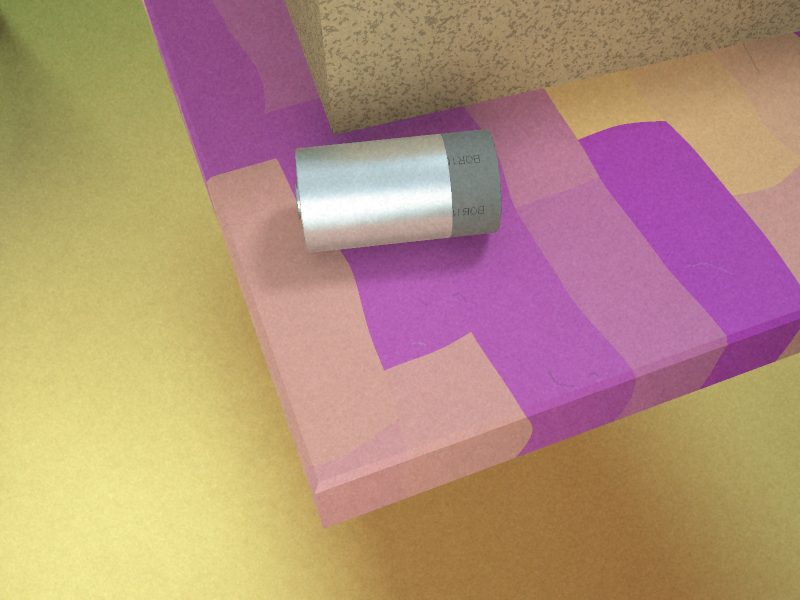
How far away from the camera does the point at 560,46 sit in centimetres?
31.5

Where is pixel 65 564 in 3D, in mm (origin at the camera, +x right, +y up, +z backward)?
(-385, -304, -1008)

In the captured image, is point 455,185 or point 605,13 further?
point 605,13

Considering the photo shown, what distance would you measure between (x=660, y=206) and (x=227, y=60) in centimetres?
17.4

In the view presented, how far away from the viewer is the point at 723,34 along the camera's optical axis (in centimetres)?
33.5

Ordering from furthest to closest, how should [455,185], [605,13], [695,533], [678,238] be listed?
1. [695,533]
2. [605,13]
3. [678,238]
4. [455,185]

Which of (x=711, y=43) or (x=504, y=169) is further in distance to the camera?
(x=711, y=43)

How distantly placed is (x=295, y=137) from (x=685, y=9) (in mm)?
149

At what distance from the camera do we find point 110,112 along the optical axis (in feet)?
4.747

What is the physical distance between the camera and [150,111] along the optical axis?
144.6 cm

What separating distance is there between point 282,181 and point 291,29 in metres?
0.083

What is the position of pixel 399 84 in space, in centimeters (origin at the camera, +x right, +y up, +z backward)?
(0.0, 7.6, -30.7)

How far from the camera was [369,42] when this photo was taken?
0.289 meters

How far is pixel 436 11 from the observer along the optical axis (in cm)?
28.7

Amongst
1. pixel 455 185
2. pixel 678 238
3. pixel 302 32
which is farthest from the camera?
pixel 302 32

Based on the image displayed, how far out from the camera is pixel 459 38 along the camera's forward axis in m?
0.299

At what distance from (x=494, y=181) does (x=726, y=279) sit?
0.081 m

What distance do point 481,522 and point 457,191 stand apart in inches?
32.36

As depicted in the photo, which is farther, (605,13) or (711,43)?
(711,43)

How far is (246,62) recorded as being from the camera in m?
0.341

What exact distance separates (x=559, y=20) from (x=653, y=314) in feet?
0.363

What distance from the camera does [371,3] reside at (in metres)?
0.277

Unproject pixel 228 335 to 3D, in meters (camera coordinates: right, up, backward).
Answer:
(-0.232, -0.048, -1.186)
